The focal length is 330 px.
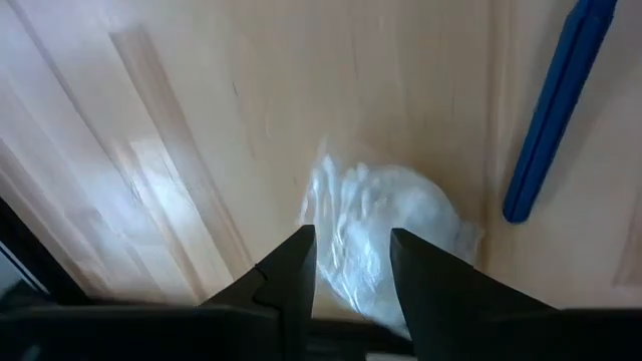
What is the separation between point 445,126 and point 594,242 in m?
0.085

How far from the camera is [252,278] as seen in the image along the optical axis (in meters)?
0.070

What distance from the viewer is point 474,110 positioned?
134 mm

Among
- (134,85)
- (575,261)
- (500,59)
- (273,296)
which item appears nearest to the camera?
(273,296)

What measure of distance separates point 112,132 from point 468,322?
210 mm

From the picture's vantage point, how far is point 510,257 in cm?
16.1

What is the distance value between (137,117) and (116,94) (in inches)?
0.63

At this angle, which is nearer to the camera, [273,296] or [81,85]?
[273,296]

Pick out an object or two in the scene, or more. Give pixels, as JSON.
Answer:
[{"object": "white crinkly packet", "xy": [386, 236]}, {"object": "slim blue stick", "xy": [557, 100]}]

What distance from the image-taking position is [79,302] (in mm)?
307

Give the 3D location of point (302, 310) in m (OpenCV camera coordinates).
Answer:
(-0.005, 0.031, 0.080)

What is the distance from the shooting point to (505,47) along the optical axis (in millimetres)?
119

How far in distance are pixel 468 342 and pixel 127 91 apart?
0.635 ft

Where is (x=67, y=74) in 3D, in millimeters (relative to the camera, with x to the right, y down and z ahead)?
(-145, -62, 181)

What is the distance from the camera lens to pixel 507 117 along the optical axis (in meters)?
0.131

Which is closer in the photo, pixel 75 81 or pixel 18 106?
pixel 75 81

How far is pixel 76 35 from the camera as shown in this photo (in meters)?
0.168

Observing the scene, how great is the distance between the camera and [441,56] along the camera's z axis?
12.7cm
